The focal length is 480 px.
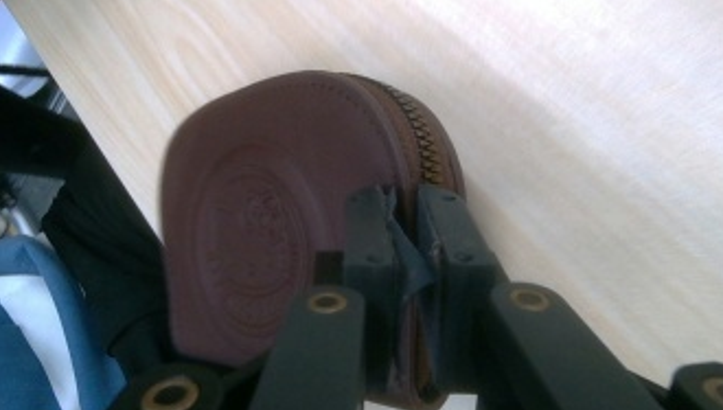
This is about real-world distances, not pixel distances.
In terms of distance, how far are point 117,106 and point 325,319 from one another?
0.180m

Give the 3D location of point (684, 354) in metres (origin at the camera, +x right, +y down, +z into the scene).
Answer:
(0.080, 0.037, 0.120)

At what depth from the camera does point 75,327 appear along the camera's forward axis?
0.704ft

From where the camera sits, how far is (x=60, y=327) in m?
0.214

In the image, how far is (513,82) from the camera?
0.446 feet

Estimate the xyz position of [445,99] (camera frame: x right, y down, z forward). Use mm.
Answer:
(26, -32, 144)

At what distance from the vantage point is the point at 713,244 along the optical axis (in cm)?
11.7

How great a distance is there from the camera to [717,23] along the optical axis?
0.381 ft

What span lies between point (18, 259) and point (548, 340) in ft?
0.846

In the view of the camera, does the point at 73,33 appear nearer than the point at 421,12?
No

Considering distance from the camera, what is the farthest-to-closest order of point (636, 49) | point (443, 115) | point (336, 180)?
point (443, 115) → point (636, 49) → point (336, 180)

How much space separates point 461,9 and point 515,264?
7.7 cm

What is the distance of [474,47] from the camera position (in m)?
0.140

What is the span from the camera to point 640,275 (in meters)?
0.123

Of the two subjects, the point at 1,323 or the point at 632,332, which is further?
the point at 1,323

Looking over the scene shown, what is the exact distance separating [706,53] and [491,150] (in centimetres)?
5.6

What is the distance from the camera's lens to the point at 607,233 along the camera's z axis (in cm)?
12.6
